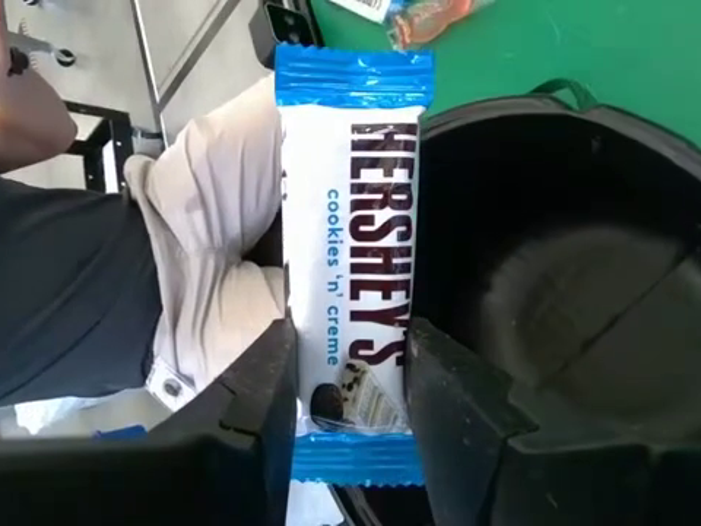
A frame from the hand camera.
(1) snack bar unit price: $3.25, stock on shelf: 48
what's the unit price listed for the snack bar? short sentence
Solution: The snack bar's unit price is $3.25.
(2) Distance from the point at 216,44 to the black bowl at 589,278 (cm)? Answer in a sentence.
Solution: The distance is about 217.9cm.
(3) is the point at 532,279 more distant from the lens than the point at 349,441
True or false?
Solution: true
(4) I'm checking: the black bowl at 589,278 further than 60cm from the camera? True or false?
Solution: false
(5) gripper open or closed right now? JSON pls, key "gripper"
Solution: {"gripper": "closed"}
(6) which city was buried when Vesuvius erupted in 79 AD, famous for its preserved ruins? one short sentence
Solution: Pompeii was buried by the eruption of Vesuvius in 79 AD.
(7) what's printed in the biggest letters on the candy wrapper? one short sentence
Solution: The biggest letters on the wrapper spell HERSHEY'S in dark brown.
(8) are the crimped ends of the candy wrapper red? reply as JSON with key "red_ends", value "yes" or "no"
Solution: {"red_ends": "no"}
